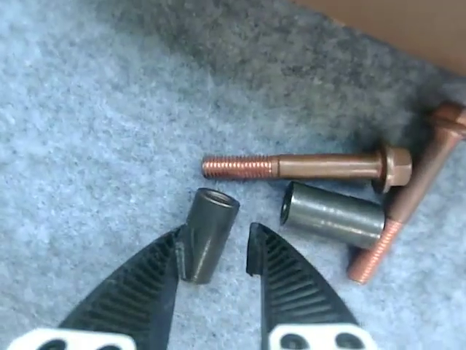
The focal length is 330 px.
I'm about to grab the dark sleeve. How wide is it? roughly 0.016 metres
Whats the length of the dark sleeve roughly 0.034 metres
What's the distance from my viewpoint to the copper bolt? roughly 0.123 metres
The dark sleeve is how far from the camera? roughly 0.117 metres
How far are the copper bolt at column 306, row 167 and the dark sleeve at column 208, row 233 from each other? roughly 0.044 metres
